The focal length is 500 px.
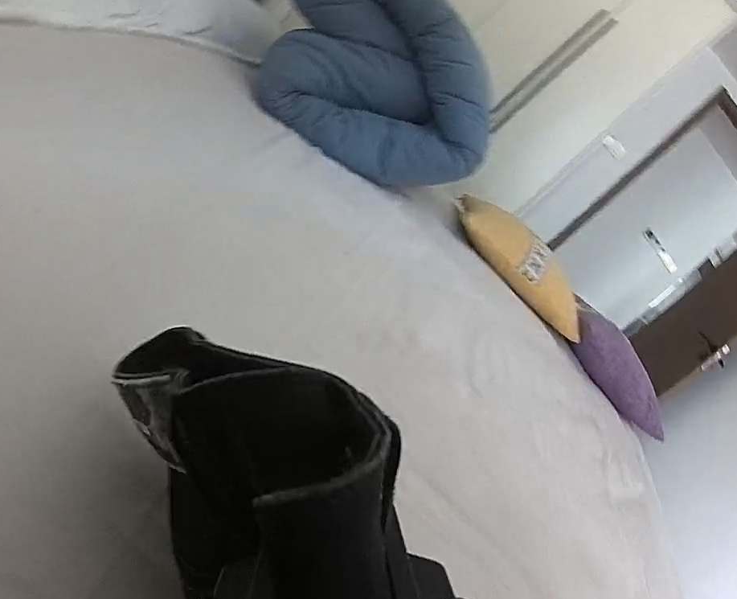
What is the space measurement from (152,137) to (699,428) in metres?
2.45

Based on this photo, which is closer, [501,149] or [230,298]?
[230,298]

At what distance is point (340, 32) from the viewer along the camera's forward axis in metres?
0.88

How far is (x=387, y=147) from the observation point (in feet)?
2.91

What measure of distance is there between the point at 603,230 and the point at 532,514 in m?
3.20

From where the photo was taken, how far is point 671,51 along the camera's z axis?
195.6 centimetres

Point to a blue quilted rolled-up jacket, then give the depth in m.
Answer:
[386,66], 0.881 m

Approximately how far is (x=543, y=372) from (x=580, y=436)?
0.14 m

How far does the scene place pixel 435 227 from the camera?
1056 mm

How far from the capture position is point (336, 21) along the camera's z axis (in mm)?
877

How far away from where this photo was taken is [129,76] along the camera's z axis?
55.3 cm

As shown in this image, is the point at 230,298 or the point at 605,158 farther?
the point at 605,158

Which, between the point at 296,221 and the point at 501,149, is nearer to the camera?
the point at 296,221

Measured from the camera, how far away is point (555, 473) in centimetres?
60.4

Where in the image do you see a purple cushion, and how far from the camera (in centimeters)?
[624,379], 118.5 centimeters

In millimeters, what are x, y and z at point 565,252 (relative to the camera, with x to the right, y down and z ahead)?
(1375, -361, 3306)

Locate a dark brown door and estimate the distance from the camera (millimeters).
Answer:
(724, 322), 2177 millimeters

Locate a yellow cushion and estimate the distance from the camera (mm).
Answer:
(532, 270), 1214 mm

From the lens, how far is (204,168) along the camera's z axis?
1.675 ft

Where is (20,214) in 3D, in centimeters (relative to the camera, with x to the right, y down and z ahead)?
(-23.3, -6.9, 27.7)

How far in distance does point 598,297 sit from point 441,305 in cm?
316.5
